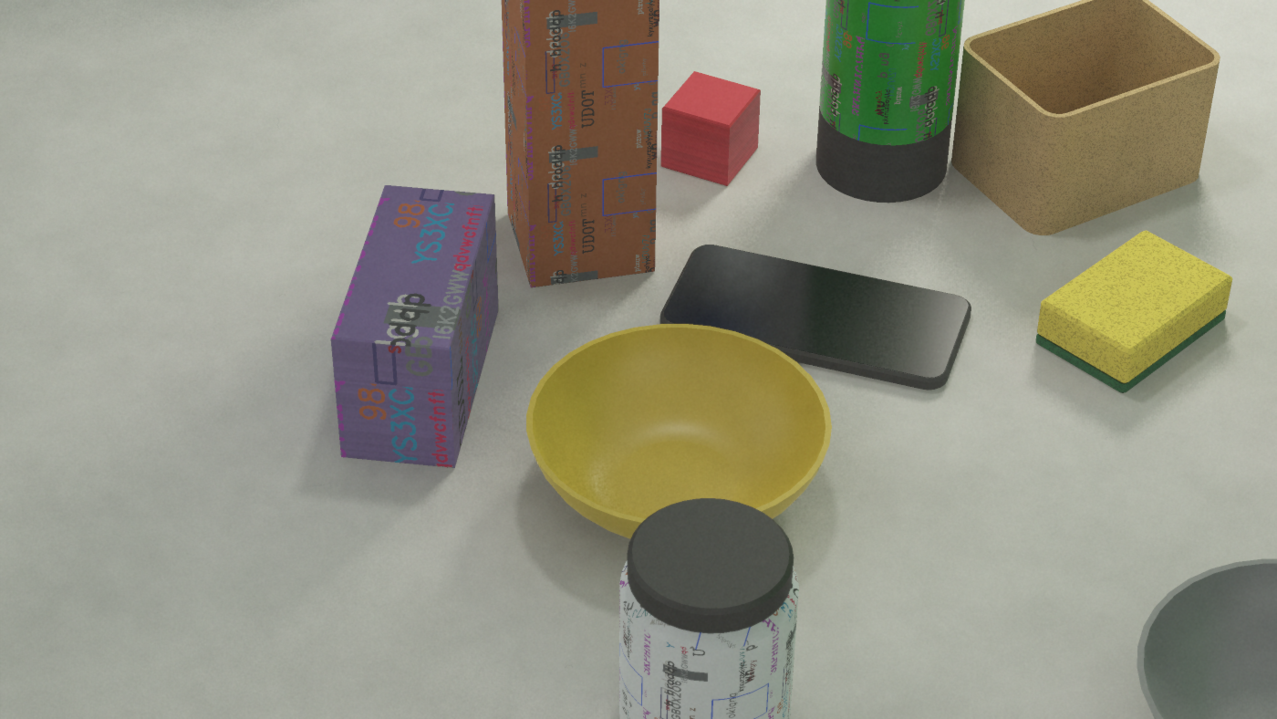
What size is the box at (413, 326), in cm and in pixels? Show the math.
True span ≈ 14.8 cm
Edges: (377, 459), (451, 190)
Span in the image = √((451 − 377)² + (459 − 190)²) = 279 px
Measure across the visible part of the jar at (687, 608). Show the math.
True span ≈ 7.6 cm
Edges: (619, 608), (796, 608)
Span in the image = 796 − 619 = 177 px
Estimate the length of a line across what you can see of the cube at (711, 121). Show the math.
True span ≈ 5.8 cm
Edges: (696, 176), (723, 79)
Span in the image = √((723 − 696)² + (176 − 79)²) = 101 px
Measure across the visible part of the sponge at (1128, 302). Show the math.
True span ≈ 6.5 cm
Edges: (1098, 262), (1170, 358)
Span in the image = √((1170 − 1098)² + (358 − 262)²) = 120 px
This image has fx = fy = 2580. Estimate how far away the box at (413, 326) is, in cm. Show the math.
Distance from the camera = focal length × true span / span in the image = 2580 × 14.8 / 279 = 136.9 cm
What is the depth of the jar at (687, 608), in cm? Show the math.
Distance from the camera = focal length × true span / span in the image = 2580 × 7.6 / 177 = 110.8 cm
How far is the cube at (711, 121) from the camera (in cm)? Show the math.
Distance from the camera = focal length × true span / span in the image = 2580 × 5.8 / 101 = 148.2 cm
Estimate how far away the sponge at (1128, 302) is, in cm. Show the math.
Distance from the camera = focal length × true span / span in the image = 2580 × 6.5 / 120 = 139.8 cm
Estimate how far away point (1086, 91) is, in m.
1.53
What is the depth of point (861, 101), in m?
1.43
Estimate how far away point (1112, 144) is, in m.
1.43
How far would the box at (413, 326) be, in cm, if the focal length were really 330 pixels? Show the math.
Distance from the camera = focal length × true span / span in the image = 330 × 14.8 / 279 = 17.5 cm
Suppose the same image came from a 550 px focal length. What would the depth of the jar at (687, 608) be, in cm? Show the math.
Distance from the camera = focal length × true span / span in the image = 550 × 7.6 / 177 = 23.6 cm
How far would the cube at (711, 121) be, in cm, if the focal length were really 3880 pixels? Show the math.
Distance from the camera = focal length × true span / span in the image = 3880 × 5.8 / 101 = 222.8 cm
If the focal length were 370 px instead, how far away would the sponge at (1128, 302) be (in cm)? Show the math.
Distance from the camera = focal length × true span / span in the image = 370 × 6.5 / 120 = 20.0 cm
